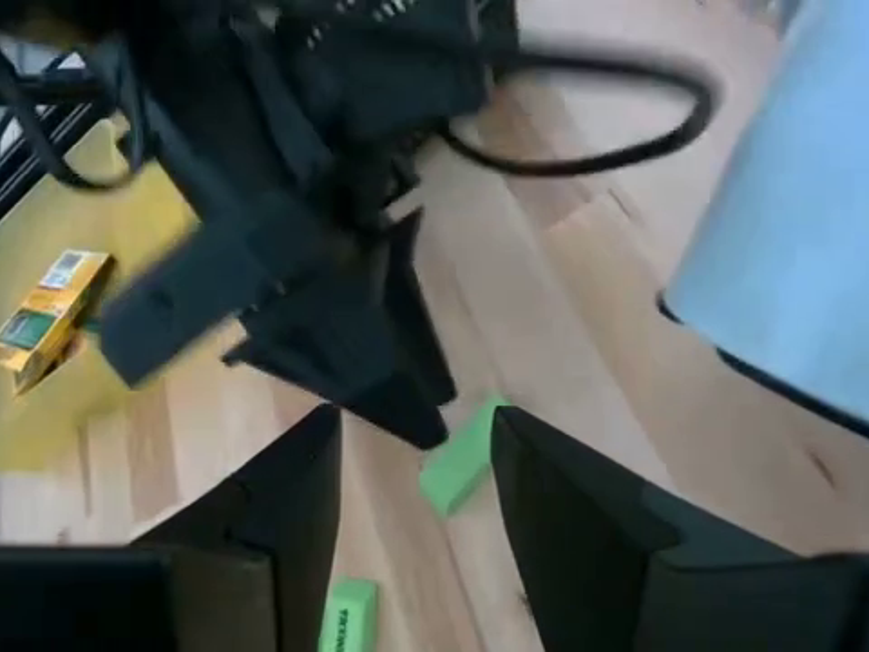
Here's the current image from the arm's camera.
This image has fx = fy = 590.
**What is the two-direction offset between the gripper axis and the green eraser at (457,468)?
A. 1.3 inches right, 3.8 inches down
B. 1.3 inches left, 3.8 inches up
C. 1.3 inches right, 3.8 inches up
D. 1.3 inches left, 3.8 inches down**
A. 1.3 inches right, 3.8 inches down

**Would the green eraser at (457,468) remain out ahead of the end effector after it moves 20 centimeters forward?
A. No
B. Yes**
A. No

